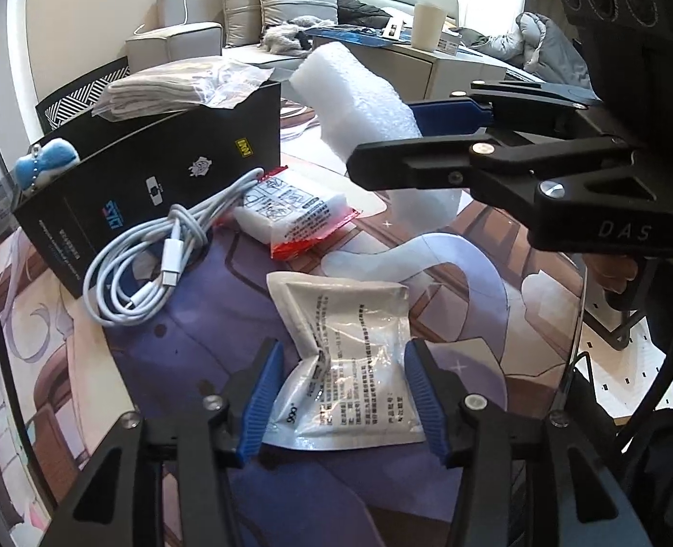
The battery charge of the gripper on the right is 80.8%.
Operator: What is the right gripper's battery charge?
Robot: 80.8%
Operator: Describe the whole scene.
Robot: A gripper with blue pads reaches over a table with a colourful illustrated cover, where several small items and a black box are laid out. Another black gripper, marked DAS, comes in from the right holding a piece of white foam-like material. A sofa and a cabinet are in the background.
Operator: Measure how far the red-edged packet at <294, 218> and the bagged beige cloth at <178, 88> are from each other. [cm] Tell me briefly.
Robot: Looks like 10.5 cm.
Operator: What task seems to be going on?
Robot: A gripper seems to be picking up or placing a small packet on a table.
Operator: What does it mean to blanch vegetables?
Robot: Boil briefly, then cool in ice water
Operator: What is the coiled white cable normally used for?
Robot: Charging or connecting devices
Operator: Who's farther from the camera here, the white printed sachet at <347, 358> or the red-edged packet at <294, 218>? Tell me briefly.
Robot: Looks like the red-edged packet.
Operator: Guess how far the bagged beige cloth at <178, 88> is from the lens. [cm] Tell me briefly.
Robot: About 12.5 cm.
Operator: How far is the black open box at <154, 175> to the white printed sachet at <347, 358>? [cm] Tell me briefly.
Robot: approx 14.1 cm
